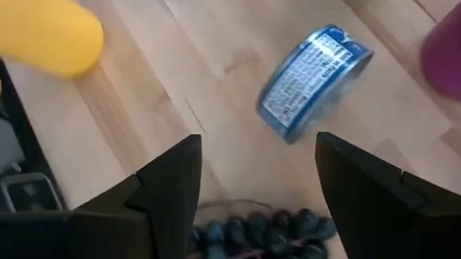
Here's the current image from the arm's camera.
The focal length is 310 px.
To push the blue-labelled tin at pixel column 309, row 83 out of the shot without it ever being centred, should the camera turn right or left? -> left
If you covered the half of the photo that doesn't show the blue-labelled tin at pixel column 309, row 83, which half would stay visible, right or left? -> right
